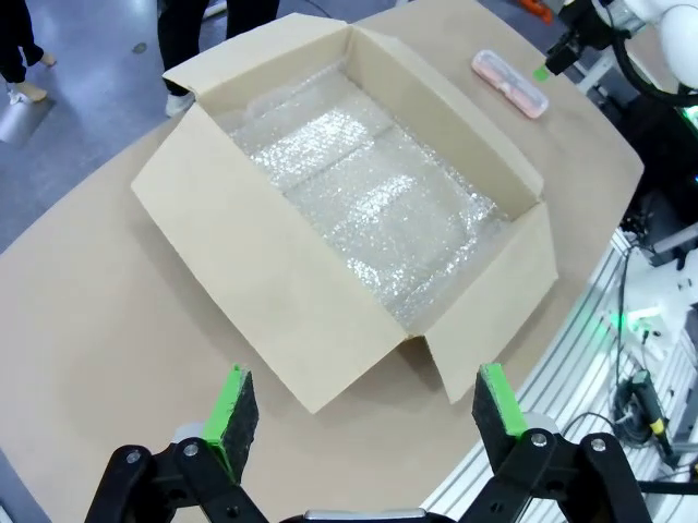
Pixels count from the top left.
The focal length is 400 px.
| the point at (120, 74) z-depth | 1499 mm |
| pink case visible | true |
